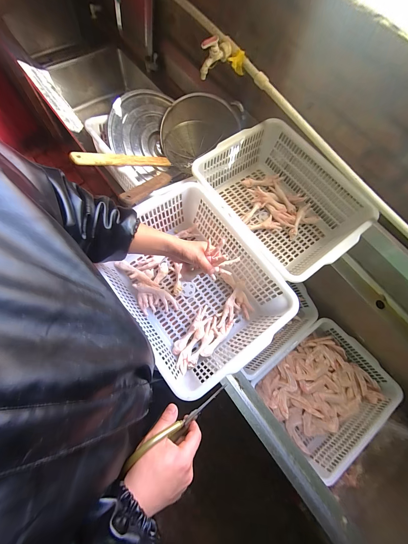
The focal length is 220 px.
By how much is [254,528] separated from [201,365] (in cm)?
128.7

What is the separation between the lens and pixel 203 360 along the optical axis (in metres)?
0.642

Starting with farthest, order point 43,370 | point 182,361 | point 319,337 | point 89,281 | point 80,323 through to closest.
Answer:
point 319,337 > point 182,361 > point 89,281 > point 80,323 > point 43,370

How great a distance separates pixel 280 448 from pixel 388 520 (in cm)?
55.3

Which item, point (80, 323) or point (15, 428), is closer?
point (15, 428)

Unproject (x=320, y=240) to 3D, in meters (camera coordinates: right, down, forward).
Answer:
(0.420, -0.111, 0.827)

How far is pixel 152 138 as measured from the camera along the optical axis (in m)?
0.870

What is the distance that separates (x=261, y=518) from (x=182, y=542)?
18.36 inches

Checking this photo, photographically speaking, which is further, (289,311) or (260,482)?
(260,482)

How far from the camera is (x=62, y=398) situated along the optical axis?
0.181 meters

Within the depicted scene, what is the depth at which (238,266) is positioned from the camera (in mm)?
719

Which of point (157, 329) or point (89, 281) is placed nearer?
point (89, 281)

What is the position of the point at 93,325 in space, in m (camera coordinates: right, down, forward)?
(-0.129, 0.063, 0.247)

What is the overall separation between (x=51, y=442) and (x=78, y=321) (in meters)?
0.106

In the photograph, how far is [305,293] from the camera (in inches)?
41.10

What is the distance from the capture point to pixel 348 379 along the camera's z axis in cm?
97.1

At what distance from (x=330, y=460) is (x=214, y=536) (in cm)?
94.8

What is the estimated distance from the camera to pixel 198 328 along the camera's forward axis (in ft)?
2.172

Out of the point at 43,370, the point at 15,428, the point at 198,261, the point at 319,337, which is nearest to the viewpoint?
the point at 15,428

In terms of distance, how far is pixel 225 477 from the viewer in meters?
1.240

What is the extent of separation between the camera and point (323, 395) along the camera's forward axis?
93.9cm

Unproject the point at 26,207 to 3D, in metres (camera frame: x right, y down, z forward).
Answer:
(-0.179, -0.064, 0.213)

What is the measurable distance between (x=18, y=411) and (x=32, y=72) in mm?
1609
